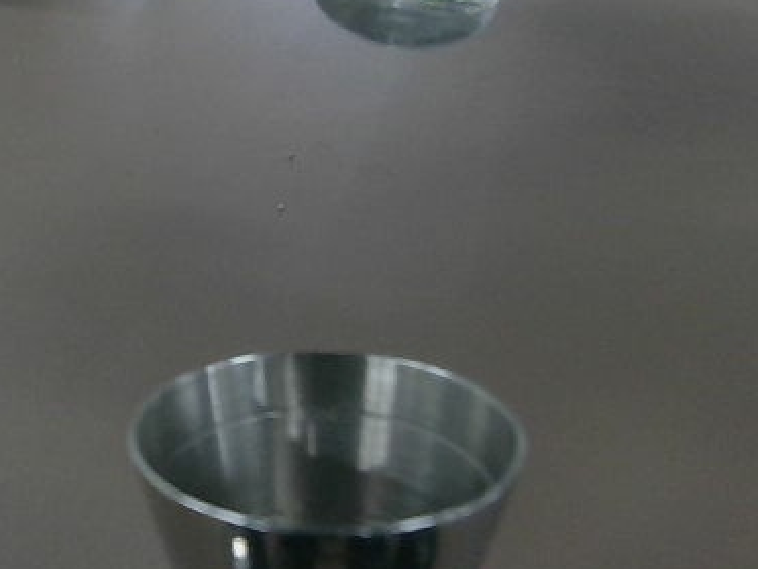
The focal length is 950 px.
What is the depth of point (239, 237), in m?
0.513
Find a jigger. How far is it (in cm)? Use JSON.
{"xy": [329, 488], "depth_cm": 14.8}
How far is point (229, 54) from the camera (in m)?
0.721
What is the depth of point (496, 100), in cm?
63.8
